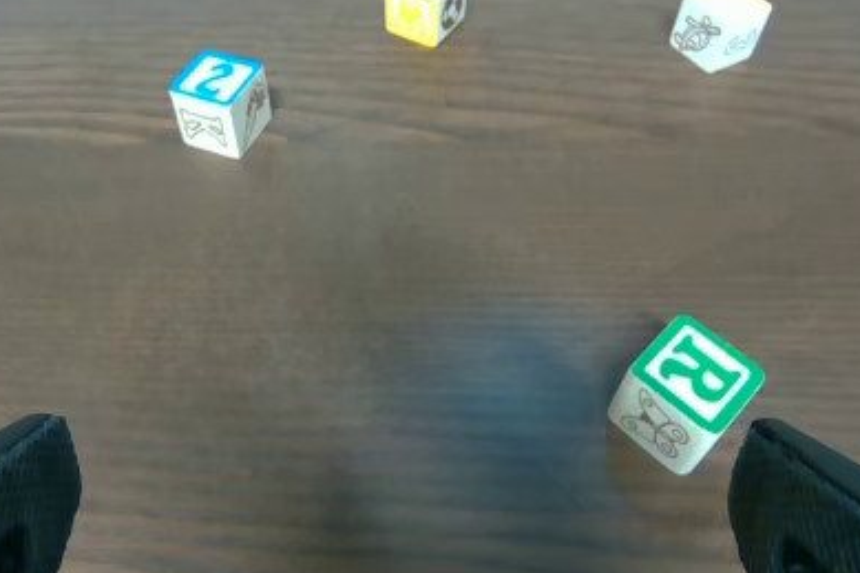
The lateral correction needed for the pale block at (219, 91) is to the left.
